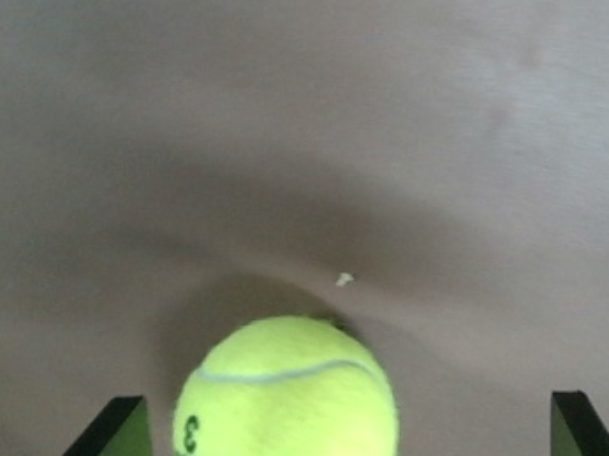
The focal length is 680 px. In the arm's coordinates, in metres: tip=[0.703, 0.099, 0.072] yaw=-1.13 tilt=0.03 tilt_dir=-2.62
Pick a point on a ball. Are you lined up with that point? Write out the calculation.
Ball: pixel (289, 435)
Spot straight below the gripper: (358, 346)
Error right in the image ≈ -0.018 m
Error up in the image ≈ -0.015 m
Image right, in the arm's axes = (cos(yaw), sin(yaw)) = (cos(-1.13), sin(-1.13)) = (0.427, -0.904)
Image up, in the arm's axes = (-sin(yaw), cos(yaw)) = (0.904, 0.427)
Move = error right · image right + error up · image up = -0.018 · (0.427, -0.904) + (-0.015) · (0.904, 0.427) = (-0.021, 0.010) m
Target = tip + move = (0.703, 0.099) + (-0.021, 0.010) = (0.682, 0.109) m
Length of the move = √((-0.021)² + 0.010²) = 0.023 m
Lined up (within 0.02 m)? 0.023 ≥ 0.02, so no
